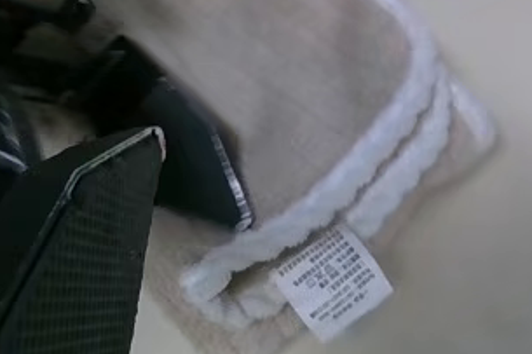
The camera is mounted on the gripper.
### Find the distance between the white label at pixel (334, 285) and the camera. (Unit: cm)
21.3cm.

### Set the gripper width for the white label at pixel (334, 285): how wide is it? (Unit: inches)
1.1in.

